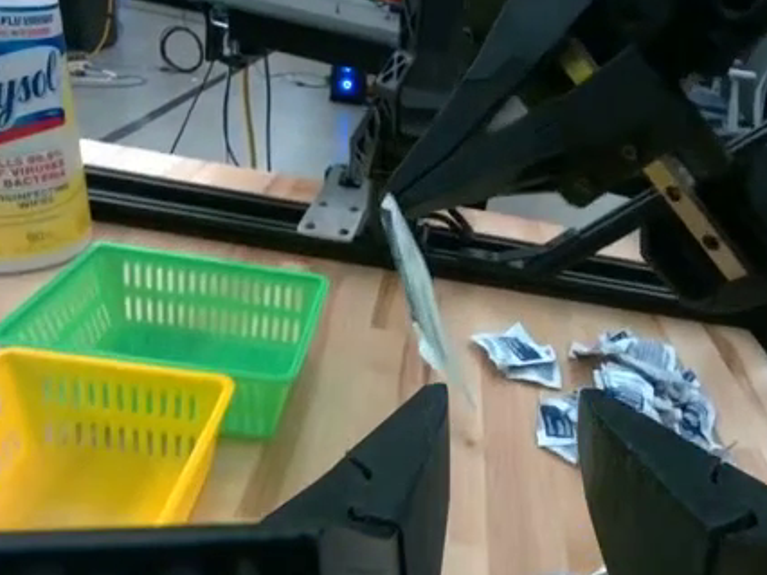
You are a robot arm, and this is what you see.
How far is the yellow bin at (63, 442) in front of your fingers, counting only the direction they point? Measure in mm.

approx. 159 millimeters

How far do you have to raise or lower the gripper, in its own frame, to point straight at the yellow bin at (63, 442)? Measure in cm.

11.0 centimeters down

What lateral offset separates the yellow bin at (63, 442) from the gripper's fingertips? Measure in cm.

21.9 centimeters left

